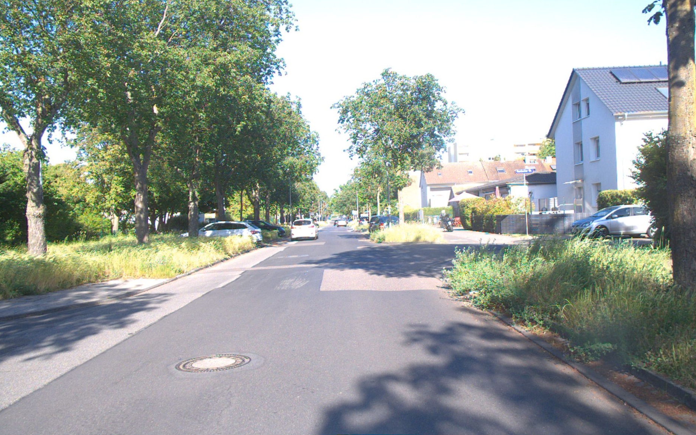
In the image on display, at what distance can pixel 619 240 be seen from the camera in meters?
10.9

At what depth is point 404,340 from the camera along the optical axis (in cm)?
753

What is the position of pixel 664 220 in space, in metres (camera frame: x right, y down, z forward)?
(9.28, 0.09, 17.65)

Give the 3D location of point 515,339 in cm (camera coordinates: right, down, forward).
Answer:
(210, 146, 755)

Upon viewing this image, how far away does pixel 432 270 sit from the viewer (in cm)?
1673

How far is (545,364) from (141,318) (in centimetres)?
654

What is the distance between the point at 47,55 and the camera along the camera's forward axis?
1382 cm

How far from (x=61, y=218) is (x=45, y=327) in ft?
97.2

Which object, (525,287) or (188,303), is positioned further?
(188,303)

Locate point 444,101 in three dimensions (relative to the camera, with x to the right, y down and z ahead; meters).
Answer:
(5.27, -6.01, 32.88)

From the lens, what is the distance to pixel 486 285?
33.8 ft

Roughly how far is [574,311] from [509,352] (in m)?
1.23

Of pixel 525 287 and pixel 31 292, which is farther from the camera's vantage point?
pixel 31 292

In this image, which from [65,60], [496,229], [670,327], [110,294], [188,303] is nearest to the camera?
[670,327]

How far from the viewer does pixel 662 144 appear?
16.7 m

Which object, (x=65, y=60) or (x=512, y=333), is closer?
(x=512, y=333)

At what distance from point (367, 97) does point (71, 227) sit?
64.8ft

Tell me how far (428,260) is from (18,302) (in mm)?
12048

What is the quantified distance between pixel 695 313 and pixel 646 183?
12.5 m

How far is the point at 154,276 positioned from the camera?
17.1 m

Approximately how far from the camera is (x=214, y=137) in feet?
107

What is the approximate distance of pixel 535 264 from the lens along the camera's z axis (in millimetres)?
9930

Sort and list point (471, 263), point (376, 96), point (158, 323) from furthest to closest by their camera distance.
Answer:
point (376, 96)
point (471, 263)
point (158, 323)
